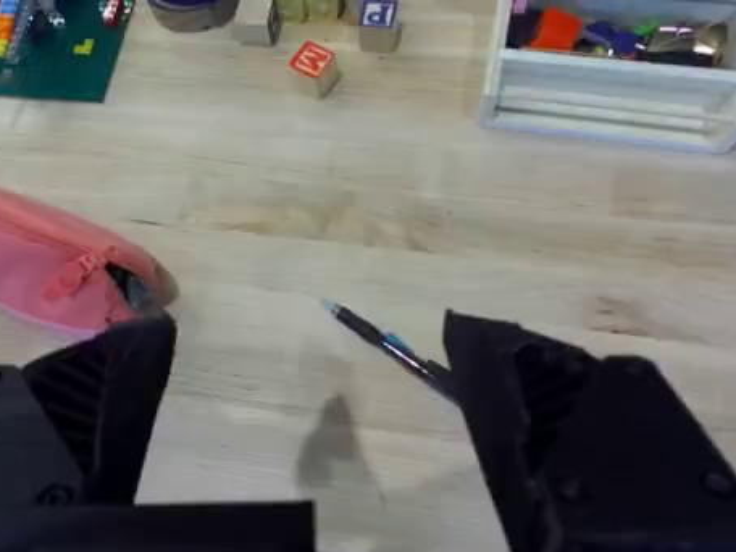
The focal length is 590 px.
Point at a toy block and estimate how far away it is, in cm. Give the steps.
Pixel: (310, 60)
Edge pixels: (299, 49), (334, 85)
Size in the image = √((334 - 299)² + (85 - 49)²) = 50 px
True size ≈ 4.1 cm
Depth = focal length · true size / size in the image = 590 · 4.1 / 50 = 48.4 cm
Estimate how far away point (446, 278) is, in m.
0.44
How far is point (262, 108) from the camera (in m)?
0.51
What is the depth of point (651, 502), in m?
0.10
